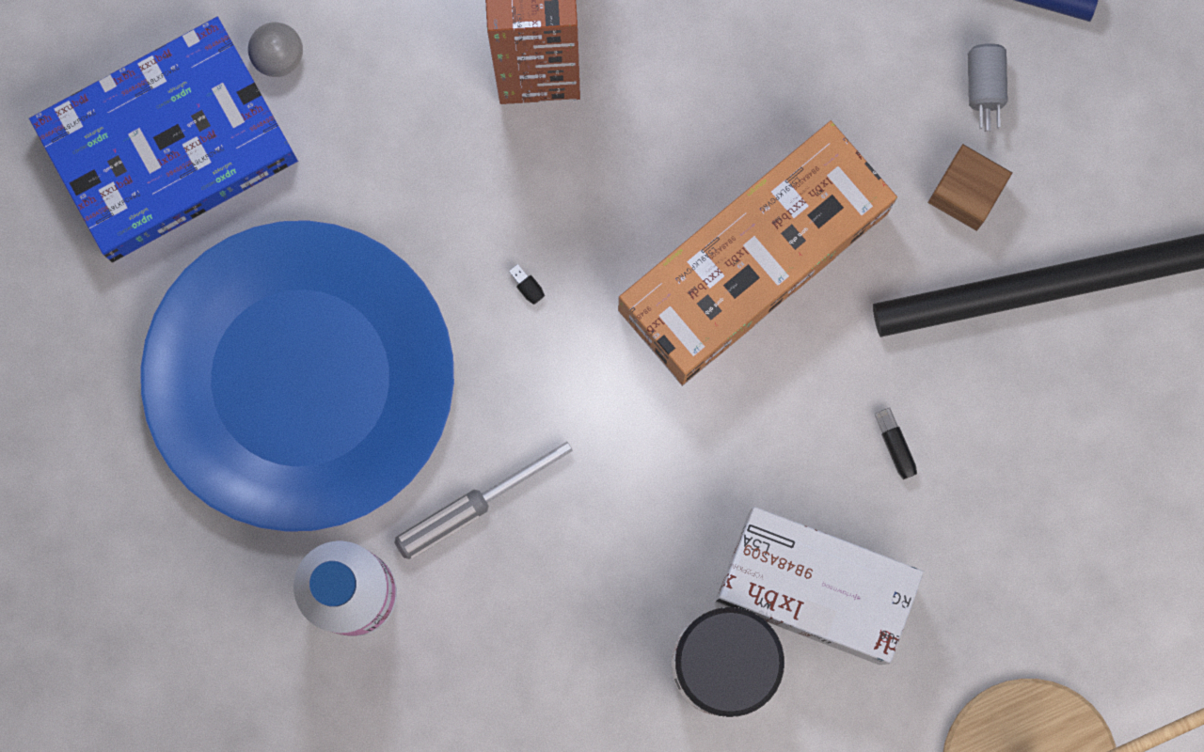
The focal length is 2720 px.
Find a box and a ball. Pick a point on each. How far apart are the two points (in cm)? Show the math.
Box: at (163, 140), depth: about 194.7 cm
Ball: at (275, 49), depth: about 195.7 cm
Gap across the image: about 10.3 cm
Depth gap = 195.7 - 194.7 = 1.0 cm
Total distance = sqrt(gap across the image^2 + depth gap^2) = sqrt(10.3^2 + 1.0^2) = 10.3 cm
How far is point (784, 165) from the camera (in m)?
1.914
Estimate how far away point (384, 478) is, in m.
1.943
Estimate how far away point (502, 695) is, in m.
1.941
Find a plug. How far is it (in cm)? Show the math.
Pixel: (895, 444)
Opposite edges: (882, 411), (910, 476)
Span in pixels = sqrt((910 - 882)^2 + (476 - 411)^2) = 71 px
Physical span: about 5.1 cm
Depth = focal length * physical span / span in pixels = 2720 * 5.1 / 71 = 195.4 cm
